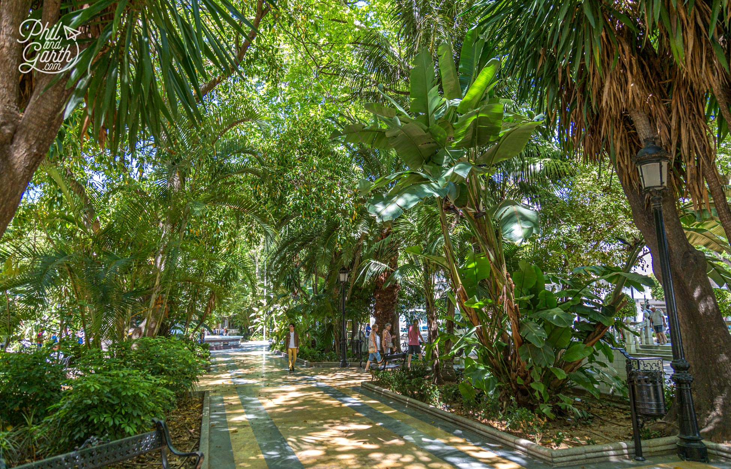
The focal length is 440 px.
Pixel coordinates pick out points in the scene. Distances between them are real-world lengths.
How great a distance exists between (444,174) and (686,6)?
361 cm

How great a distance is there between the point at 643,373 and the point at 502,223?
262 centimetres

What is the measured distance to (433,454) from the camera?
18.9 ft

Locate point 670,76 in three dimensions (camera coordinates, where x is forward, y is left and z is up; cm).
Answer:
(641, -446, 230)

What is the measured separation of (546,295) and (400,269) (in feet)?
13.0

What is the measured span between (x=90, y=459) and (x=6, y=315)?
3.97m

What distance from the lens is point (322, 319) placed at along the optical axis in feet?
61.5

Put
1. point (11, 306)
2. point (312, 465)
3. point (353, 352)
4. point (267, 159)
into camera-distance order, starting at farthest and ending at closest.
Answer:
1. point (353, 352)
2. point (267, 159)
3. point (11, 306)
4. point (312, 465)

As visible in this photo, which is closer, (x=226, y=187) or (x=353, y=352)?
(x=226, y=187)

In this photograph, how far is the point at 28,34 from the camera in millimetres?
3736

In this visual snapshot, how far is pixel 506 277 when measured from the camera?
6711mm

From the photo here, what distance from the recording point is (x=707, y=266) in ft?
21.8

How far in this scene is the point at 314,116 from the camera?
11016 mm

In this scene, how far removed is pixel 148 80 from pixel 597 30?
206 inches

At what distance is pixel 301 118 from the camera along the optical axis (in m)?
11.4

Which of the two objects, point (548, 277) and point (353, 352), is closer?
point (548, 277)

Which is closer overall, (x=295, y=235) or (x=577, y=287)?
(x=577, y=287)

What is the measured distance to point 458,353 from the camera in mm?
11664

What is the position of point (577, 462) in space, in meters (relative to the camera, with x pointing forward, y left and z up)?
(5.35, -2.59, -2.78)

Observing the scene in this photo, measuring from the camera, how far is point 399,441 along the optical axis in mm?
6402

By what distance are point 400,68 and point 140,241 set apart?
8583mm

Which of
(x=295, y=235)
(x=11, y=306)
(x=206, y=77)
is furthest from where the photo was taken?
(x=295, y=235)

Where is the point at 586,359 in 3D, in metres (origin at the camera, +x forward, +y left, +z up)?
(7.31, -3.69, -2.08)
